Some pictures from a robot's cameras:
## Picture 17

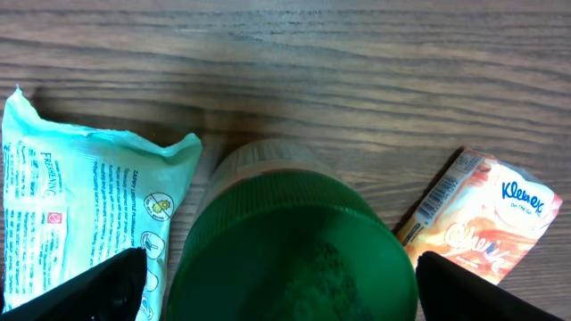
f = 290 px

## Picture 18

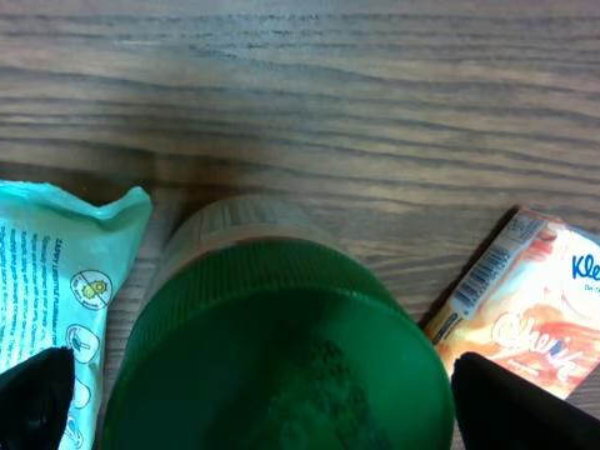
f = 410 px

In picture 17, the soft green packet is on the left.
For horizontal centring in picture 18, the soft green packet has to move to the right.
